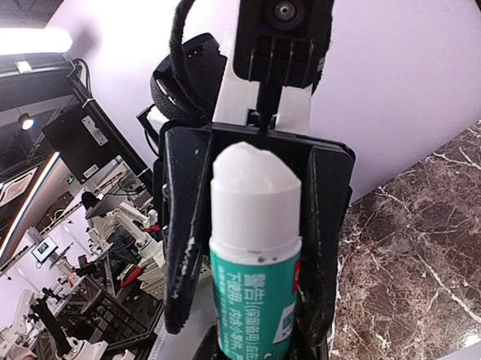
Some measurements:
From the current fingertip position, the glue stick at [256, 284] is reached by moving 0cm right, 4cm up and 2cm back.
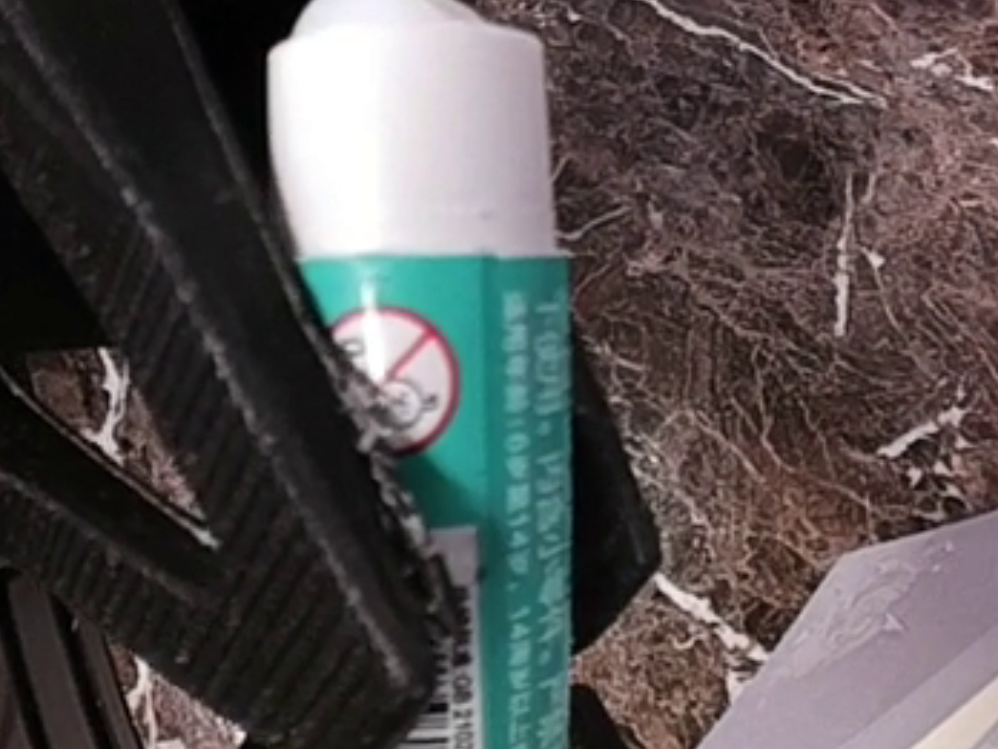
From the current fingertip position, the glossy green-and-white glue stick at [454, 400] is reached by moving 0cm right, 5cm up and 1cm back.
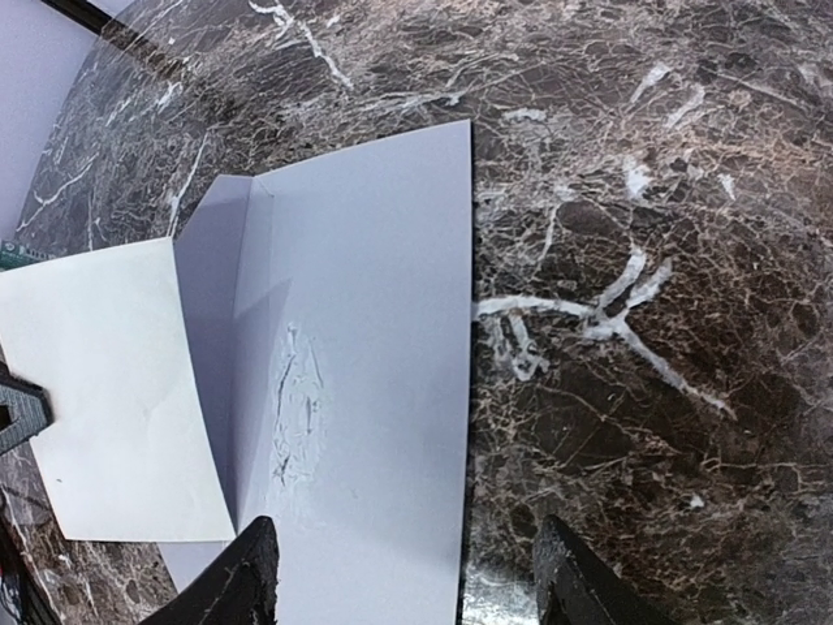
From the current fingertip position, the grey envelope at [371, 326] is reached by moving 1cm left, 2cm up and 8cm forward.
